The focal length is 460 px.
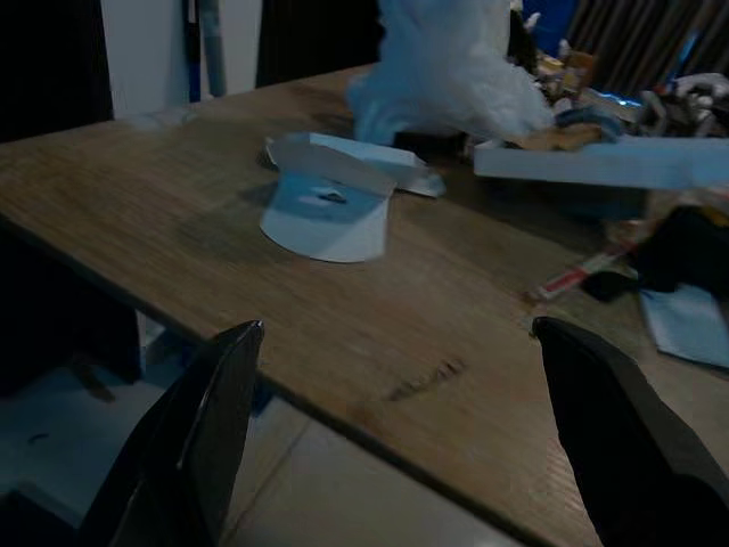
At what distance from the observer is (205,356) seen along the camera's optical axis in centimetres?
8.5

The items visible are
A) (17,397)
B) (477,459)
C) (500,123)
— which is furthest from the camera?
(17,397)

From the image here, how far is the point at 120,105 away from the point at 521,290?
695mm

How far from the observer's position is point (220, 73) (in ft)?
2.688

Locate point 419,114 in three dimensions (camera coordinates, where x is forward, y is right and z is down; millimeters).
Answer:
(390, 45, -128)

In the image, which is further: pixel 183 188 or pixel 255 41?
pixel 255 41

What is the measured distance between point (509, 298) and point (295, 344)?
138 mm

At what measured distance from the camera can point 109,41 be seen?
2.177 ft

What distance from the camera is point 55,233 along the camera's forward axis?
0.826 ft

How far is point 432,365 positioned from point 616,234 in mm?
241

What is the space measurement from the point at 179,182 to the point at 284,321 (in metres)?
0.145

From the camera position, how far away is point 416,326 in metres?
0.249

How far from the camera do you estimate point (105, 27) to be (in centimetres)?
65.0

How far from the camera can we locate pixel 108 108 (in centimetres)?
70.8

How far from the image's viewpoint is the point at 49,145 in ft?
1.046

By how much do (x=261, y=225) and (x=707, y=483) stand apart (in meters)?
0.260

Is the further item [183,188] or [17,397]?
[17,397]

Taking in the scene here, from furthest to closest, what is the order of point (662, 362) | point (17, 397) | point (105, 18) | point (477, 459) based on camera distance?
1. point (17, 397)
2. point (105, 18)
3. point (662, 362)
4. point (477, 459)

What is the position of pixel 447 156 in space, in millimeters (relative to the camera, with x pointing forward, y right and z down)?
(441, 77, -105)

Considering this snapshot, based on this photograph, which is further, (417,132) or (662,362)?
(417,132)

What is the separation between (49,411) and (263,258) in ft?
2.864

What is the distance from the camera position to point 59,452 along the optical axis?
2.741 feet

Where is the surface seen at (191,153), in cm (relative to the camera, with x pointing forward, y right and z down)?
(35.2, -13.1, -8.7)
